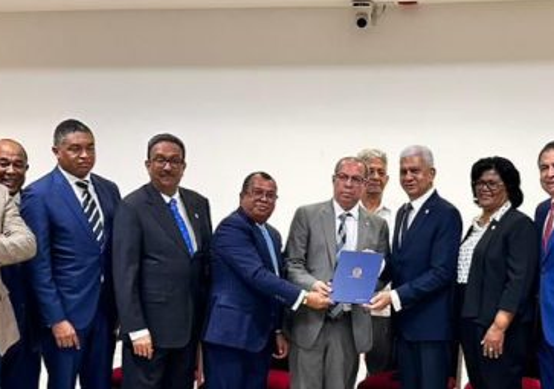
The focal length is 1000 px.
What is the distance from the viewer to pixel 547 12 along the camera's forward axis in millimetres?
7302

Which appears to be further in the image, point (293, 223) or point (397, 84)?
point (397, 84)

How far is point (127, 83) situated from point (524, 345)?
15.0 feet

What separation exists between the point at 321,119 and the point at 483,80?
1261 mm

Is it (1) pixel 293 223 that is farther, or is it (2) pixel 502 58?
(2) pixel 502 58

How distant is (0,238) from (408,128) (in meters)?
4.00

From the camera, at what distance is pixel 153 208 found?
466 cm

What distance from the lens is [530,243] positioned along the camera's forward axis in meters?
4.45

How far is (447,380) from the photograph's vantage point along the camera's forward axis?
4834 mm

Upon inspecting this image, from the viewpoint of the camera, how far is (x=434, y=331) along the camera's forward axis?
4695 mm

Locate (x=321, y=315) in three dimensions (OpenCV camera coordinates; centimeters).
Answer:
(22, 59, 486)

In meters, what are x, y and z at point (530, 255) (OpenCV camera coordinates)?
(1.14, 0.27, 4.43)

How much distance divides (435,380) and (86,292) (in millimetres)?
1688

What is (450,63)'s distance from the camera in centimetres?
747

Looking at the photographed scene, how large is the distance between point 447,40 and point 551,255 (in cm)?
340

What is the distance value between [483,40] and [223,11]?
2.02 metres

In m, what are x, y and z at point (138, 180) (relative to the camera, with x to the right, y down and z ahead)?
(-1.09, -0.10, 8.07)

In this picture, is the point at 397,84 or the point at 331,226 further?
the point at 397,84

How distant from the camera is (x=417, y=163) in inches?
191

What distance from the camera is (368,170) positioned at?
5.79 m

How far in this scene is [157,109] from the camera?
26.4ft
